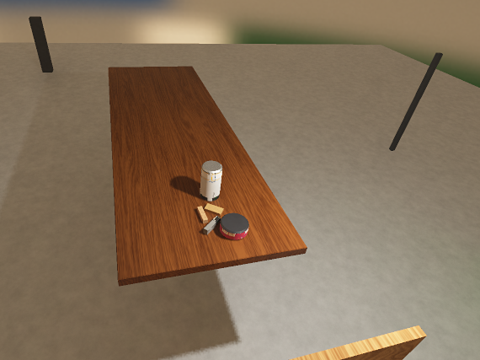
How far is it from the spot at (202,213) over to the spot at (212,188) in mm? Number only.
90
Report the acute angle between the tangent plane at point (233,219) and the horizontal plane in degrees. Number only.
0
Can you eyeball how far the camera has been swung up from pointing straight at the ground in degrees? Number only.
54
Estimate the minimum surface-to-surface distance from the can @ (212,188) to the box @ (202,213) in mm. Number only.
41
